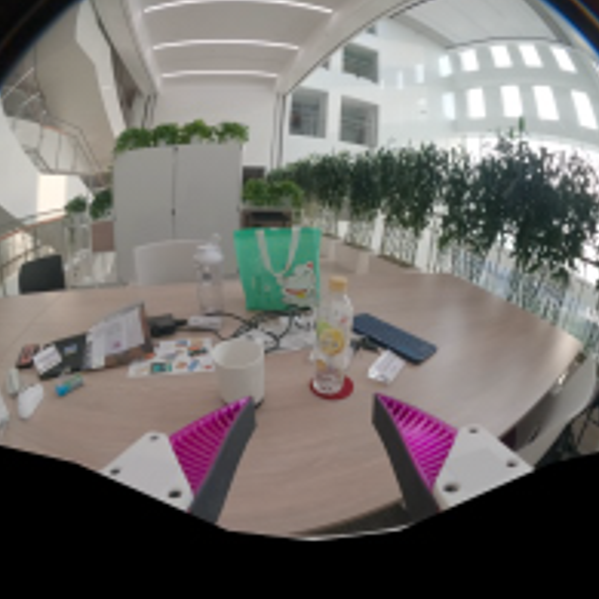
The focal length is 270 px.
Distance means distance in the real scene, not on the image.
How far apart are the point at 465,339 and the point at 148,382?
84.7 cm

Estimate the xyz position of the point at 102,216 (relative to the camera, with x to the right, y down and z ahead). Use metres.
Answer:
(-2.397, -0.984, 2.464)

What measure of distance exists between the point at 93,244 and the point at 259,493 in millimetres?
3416

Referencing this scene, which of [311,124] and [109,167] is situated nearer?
[109,167]

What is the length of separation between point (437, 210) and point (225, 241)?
8.122 feet

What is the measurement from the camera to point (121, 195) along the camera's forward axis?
237.8cm

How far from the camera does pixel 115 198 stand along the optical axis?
2356 mm

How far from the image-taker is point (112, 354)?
20.70 inches

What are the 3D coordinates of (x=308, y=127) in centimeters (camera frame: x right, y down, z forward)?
(22.0, -536.8, 716.3)

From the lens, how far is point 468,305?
0.971 m

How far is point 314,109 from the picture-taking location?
22.520ft

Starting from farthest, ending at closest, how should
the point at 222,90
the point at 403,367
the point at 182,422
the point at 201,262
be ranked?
the point at 222,90, the point at 201,262, the point at 403,367, the point at 182,422

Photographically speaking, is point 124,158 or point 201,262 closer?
point 201,262

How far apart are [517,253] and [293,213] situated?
2.535 meters

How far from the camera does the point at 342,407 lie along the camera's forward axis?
46.1cm

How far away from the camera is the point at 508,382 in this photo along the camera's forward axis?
0.481 meters

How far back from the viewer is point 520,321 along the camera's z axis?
0.818m

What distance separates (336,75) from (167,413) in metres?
9.195

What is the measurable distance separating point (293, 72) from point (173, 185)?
249.83 inches

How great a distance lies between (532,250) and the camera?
4.952 ft

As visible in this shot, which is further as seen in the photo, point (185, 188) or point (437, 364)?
point (185, 188)

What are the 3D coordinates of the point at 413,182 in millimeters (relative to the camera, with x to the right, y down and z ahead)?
(1339, -1394, 2784)

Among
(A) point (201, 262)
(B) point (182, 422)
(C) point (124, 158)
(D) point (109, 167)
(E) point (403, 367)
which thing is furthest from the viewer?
(D) point (109, 167)
